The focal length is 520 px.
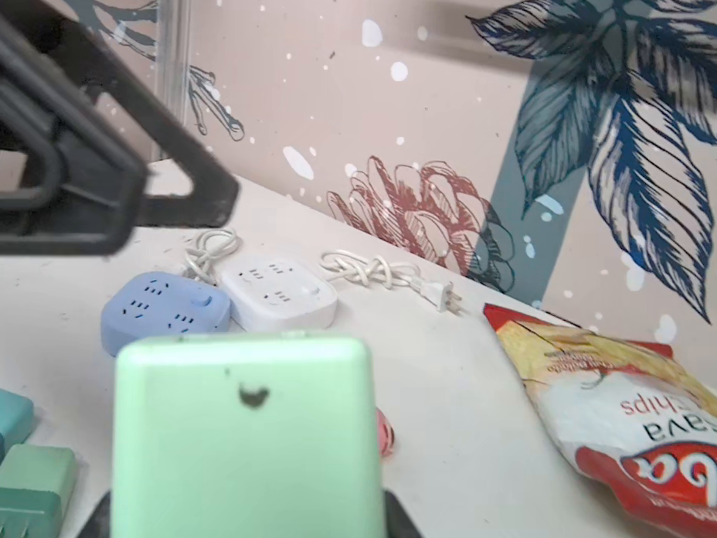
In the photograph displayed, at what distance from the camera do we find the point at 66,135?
0.07m

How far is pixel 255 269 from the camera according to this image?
519 millimetres

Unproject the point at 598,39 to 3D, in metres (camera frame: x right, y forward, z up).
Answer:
(0.238, 0.578, 0.223)

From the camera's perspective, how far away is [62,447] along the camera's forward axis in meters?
0.30

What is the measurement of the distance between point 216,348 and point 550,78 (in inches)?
24.10

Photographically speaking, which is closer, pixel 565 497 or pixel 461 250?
pixel 565 497

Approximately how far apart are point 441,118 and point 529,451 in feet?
1.25

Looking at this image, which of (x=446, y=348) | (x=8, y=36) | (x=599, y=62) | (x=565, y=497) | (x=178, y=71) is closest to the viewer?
(x=8, y=36)

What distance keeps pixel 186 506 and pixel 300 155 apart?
2.413 feet

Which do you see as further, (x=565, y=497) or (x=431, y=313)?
(x=431, y=313)

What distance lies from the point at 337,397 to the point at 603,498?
405 mm

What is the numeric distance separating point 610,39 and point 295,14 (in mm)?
390

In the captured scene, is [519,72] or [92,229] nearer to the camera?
[92,229]

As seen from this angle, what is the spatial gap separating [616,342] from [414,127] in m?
0.32

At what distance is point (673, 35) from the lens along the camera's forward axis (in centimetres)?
55.1

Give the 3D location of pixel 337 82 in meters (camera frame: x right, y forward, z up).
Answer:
(-0.033, 0.721, 0.247)

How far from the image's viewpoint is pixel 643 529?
0.41 metres

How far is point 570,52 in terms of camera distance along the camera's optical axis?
0.59m

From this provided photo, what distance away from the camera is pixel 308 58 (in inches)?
28.78

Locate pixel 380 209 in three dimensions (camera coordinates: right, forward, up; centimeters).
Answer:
(2.4, 74.2, 8.1)

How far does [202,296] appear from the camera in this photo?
455 millimetres

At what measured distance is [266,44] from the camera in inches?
29.76

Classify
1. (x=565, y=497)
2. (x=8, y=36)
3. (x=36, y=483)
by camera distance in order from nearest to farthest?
(x=8, y=36) → (x=36, y=483) → (x=565, y=497)
